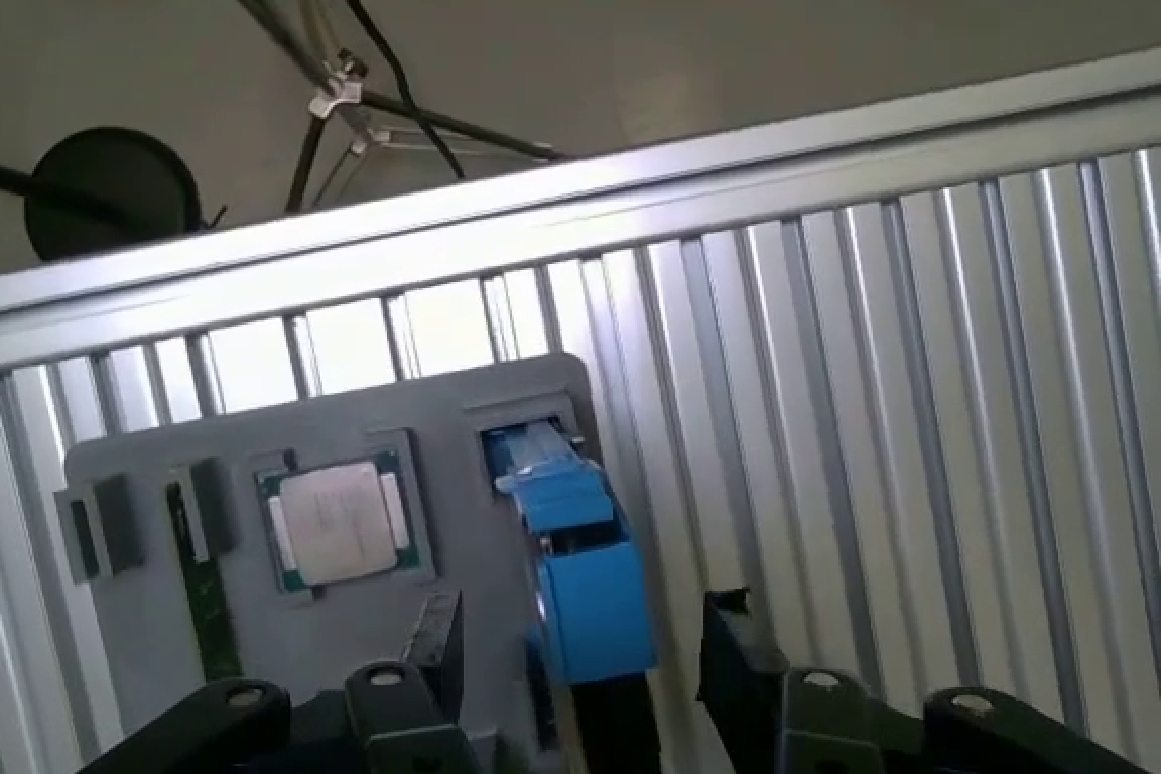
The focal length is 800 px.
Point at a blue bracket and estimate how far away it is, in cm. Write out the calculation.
Position in the image: (593, 613)
Endpoints: (534, 561), (629, 534)
Size in pixels = √((629 - 534)² + (561 - 534)²) = 99 px
True size ≈ 2.1 cm
Depth = focal length · true size / size in pixels = 800 · 2.1 / 99 = 17.0 cm
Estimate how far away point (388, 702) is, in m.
0.106
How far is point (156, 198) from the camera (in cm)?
106.7
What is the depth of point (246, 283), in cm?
31.8
